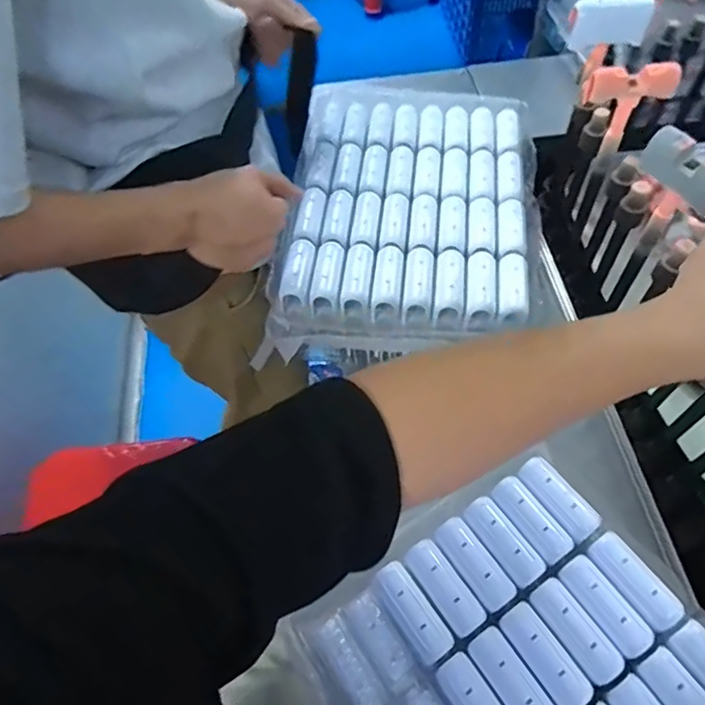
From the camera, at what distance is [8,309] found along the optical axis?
2.497 ft

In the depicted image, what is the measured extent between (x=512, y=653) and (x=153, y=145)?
0.517m

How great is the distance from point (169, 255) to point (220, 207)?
7.0 cm

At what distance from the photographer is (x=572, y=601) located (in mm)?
428

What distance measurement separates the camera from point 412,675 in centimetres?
43.6

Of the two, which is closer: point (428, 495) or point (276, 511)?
point (276, 511)

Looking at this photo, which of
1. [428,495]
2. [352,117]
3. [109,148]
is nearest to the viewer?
[428,495]

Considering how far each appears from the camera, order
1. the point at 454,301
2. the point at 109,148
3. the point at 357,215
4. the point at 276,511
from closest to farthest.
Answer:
the point at 276,511 → the point at 109,148 → the point at 454,301 → the point at 357,215

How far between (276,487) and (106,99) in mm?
337

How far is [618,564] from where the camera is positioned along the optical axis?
1.439 feet

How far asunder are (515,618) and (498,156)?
1.650 ft

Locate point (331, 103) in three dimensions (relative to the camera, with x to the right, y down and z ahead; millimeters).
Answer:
(-27, -332, 731)

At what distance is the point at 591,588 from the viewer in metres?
0.431

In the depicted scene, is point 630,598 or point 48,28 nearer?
point 48,28

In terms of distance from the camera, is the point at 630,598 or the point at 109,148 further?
the point at 109,148

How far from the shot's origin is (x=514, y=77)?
0.999 meters

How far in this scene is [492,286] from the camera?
55.8cm

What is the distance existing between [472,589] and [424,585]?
0.125 ft

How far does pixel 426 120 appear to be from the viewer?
2.308 ft

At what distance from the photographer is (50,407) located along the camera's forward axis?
90.9 centimetres

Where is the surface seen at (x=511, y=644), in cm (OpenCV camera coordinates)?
(12.1, 22.3, 41.7)

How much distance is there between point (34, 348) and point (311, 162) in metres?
0.516

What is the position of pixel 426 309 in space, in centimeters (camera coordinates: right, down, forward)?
(7.4, -4.3, 54.9)
